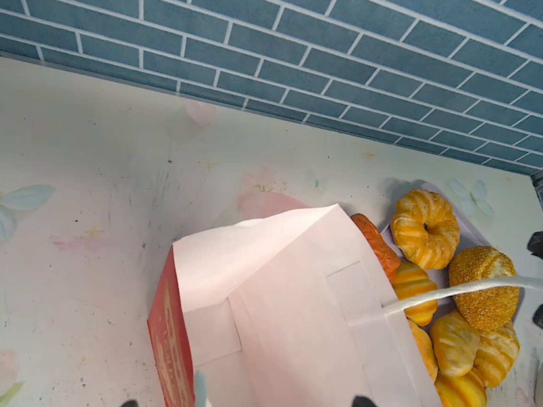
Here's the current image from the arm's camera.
Along the camera's viewing axis, the point at (333, 140) is 64.7 cm out.
Of the pair the point at (68, 206) and the point at (535, 131), the one farther out is the point at (535, 131).
Measured from the camera, the farther of the point at (93, 86) and the point at (476, 236) is the point at (476, 236).
The distance between the lens and the point at (98, 215) is 42.4 cm.
Along the camera's viewing axis, the point at (423, 194) is 58.6 cm out.
